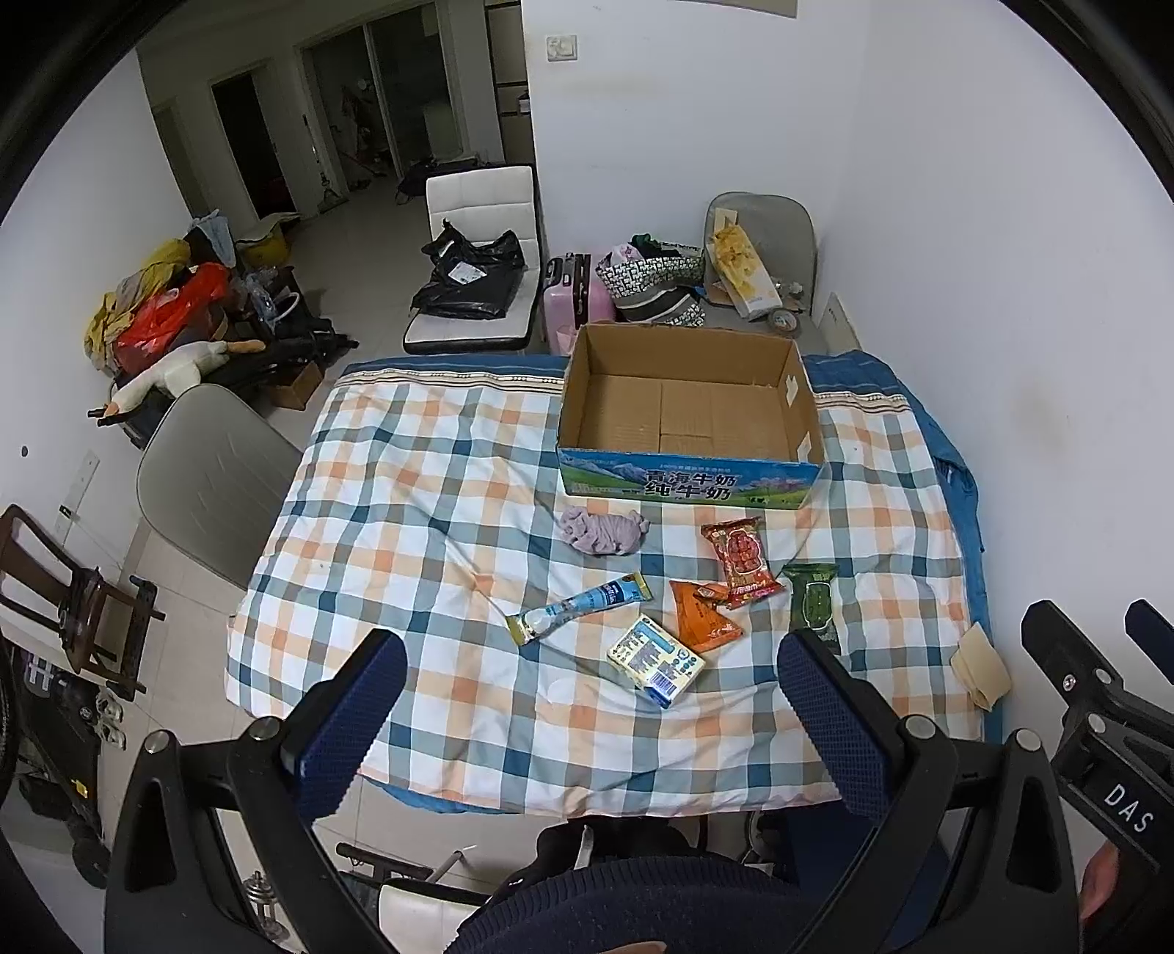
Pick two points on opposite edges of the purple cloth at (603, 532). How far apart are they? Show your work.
Real size ≈ 10.7 cm
Endpoints: (560, 530), (643, 534)
Apparent size = √((643 − 560)² + (534 − 530)²) = 83 px
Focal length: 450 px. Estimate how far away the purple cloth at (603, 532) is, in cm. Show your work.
Depth = focal length × real size / apparent size = 450 × 10.7 / 83 = 58.0 cm
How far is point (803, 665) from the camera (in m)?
0.100
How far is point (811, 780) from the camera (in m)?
0.407
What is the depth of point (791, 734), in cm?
44.6
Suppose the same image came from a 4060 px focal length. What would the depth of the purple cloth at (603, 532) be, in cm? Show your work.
Depth = focal length × real size / apparent size = 4060 × 10.7 / 83 = 523.4 cm
